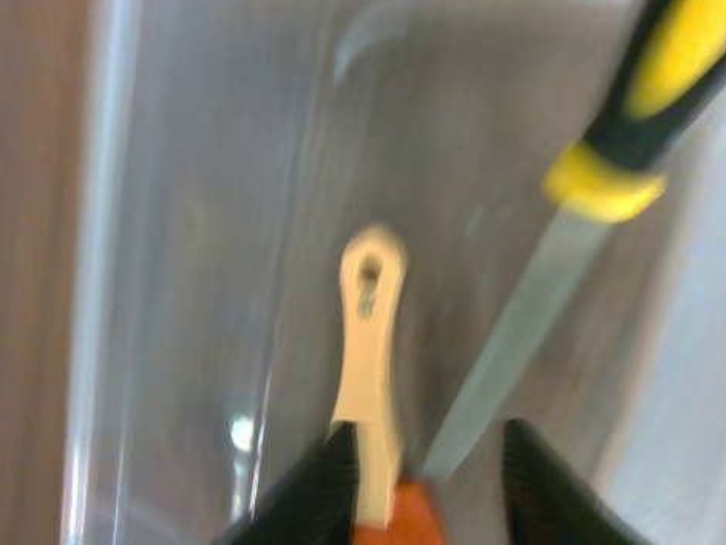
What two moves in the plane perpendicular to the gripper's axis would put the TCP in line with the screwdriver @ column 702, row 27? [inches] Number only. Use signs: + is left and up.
-2.2, 2.8
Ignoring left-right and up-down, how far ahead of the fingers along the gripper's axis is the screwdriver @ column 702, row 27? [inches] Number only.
1.7
